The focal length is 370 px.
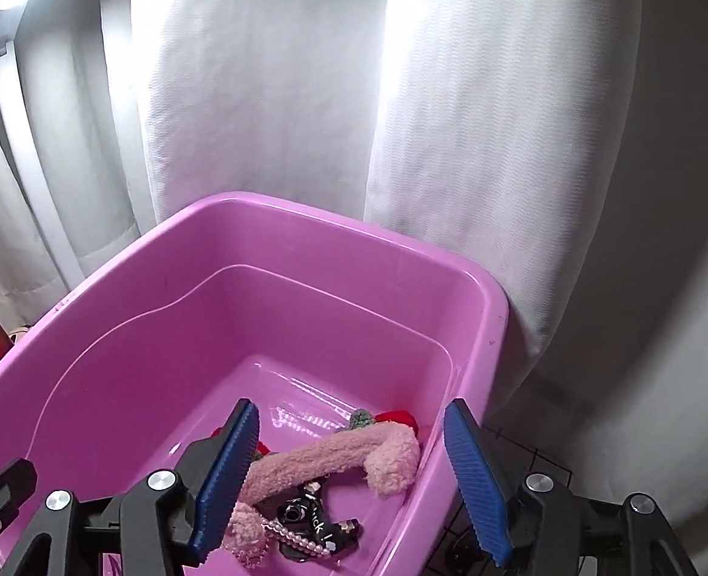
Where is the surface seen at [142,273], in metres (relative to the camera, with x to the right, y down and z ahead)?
(-0.157, -0.013, 0.245)

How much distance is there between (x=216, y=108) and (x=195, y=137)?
0.03 m

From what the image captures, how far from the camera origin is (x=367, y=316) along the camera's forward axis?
287 millimetres

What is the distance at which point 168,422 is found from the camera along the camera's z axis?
0.993ft

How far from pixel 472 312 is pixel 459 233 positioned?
5.1 centimetres

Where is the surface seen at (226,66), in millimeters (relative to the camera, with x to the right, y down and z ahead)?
(-91, -164, 226)

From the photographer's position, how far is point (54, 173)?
1.091 feet

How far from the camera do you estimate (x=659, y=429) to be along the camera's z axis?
0.588 ft

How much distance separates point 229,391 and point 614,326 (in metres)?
0.36

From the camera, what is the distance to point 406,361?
0.29 metres

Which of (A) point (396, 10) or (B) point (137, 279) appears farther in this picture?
(B) point (137, 279)

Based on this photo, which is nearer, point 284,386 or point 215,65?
point 215,65

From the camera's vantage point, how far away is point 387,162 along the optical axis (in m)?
0.24

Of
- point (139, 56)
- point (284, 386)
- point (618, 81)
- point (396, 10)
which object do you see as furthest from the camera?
point (284, 386)

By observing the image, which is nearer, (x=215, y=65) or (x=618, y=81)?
(x=618, y=81)

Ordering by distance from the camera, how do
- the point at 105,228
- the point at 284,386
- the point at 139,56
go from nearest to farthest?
1. the point at 139,56
2. the point at 284,386
3. the point at 105,228

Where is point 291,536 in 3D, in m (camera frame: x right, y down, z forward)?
(-0.046, 0.181, 0.226)

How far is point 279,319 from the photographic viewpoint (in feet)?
1.11

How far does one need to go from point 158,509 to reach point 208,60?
26.7cm

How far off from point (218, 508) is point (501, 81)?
19.2 cm

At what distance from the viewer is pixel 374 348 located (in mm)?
300

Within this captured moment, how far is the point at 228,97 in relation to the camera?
9.58 inches

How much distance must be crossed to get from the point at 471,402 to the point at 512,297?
0.08m
